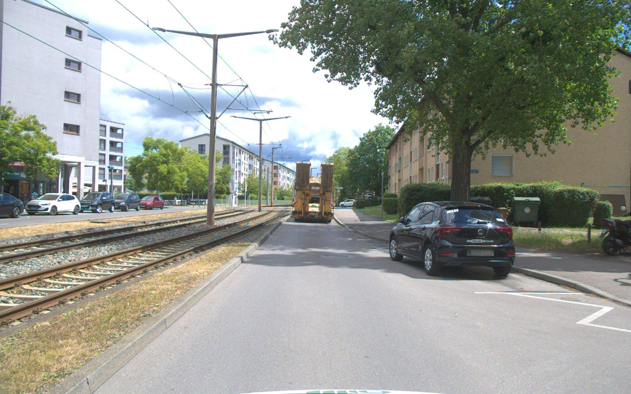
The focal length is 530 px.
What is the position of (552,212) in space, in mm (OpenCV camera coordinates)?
(11671, 905, 26739)

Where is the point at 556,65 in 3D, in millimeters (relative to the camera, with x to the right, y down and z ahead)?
(7906, -4115, 17792)

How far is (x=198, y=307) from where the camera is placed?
726cm

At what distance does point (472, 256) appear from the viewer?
1008 centimetres

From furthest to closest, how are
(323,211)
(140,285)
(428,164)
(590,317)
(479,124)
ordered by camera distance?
1. (428,164)
2. (323,211)
3. (479,124)
4. (140,285)
5. (590,317)

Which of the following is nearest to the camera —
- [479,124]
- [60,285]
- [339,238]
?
[60,285]

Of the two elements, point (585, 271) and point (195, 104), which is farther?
point (195, 104)

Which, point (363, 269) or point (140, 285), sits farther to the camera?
point (363, 269)

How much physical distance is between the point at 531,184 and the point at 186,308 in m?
25.4

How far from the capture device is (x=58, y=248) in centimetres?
1456

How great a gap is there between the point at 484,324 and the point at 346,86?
64.0 ft

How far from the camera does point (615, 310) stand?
24.6 feet

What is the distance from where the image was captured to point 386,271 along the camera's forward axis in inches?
435

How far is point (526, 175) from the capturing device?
109 feet

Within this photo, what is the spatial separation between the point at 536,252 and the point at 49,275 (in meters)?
11.9

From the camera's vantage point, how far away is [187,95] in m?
28.3

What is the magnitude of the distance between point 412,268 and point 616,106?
40.8ft

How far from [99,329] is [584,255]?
1197cm

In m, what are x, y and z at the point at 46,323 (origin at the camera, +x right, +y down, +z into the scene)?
(-3.11, 1.40, 6.03)

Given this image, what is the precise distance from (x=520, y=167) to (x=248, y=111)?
17.7 m

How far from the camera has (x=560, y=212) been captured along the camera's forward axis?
1033 inches

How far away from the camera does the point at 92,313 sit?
6507 mm

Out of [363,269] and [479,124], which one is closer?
[363,269]
